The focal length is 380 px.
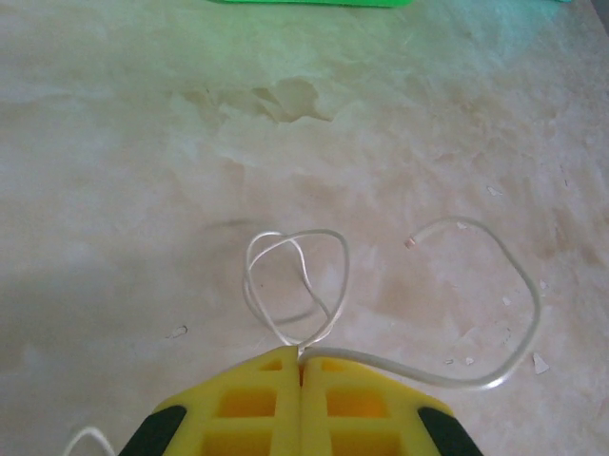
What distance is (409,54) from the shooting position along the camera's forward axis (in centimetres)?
26.5

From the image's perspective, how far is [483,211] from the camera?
24.8cm

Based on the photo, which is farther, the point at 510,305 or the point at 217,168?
the point at 510,305

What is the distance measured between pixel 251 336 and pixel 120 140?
0.092 metres

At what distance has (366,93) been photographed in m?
0.227

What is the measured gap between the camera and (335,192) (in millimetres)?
190

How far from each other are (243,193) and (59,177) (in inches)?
2.71

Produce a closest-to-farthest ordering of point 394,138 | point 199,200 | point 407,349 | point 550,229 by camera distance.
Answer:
point 199,200
point 407,349
point 394,138
point 550,229

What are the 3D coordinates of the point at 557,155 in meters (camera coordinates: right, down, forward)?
(0.231, -0.068, 0.330)

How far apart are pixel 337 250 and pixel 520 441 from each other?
0.479 feet

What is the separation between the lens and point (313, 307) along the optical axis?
0.536 ft

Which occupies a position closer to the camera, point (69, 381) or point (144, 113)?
point (69, 381)

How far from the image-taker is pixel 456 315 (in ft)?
0.670

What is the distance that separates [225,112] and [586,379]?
11.07 inches

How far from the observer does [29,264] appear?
4.66 inches

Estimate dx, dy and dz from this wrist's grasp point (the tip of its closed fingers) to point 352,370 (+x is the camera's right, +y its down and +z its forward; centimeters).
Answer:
(1.1, -0.5, -1.5)

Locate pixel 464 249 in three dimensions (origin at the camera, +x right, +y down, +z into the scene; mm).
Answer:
(101, 11, 226)

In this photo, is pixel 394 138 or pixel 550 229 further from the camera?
pixel 550 229

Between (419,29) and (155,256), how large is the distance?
0.260 metres

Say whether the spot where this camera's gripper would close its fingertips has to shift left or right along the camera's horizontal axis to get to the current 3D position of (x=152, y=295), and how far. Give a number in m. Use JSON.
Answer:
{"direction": "left", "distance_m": 0.053}

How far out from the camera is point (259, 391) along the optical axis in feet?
0.236

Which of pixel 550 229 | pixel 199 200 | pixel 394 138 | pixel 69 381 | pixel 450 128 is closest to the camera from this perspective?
pixel 69 381

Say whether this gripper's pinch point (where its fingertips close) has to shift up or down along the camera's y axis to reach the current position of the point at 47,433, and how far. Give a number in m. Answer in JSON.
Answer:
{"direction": "down", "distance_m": 0.025}

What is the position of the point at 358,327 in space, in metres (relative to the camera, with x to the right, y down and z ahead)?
(0.028, 0.044, 0.171)

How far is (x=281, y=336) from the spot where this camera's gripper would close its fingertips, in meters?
0.059

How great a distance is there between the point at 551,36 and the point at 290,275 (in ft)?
1.495

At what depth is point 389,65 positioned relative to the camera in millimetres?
249
